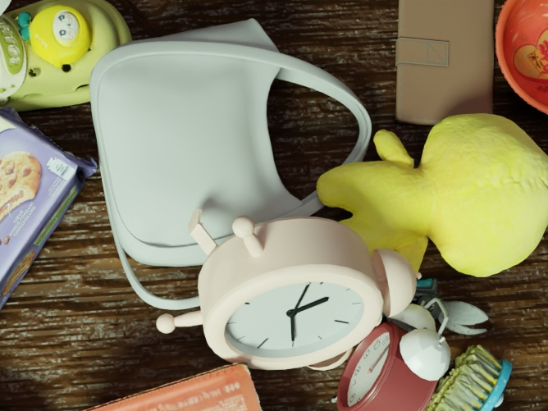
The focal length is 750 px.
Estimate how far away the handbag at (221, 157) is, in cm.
61.2
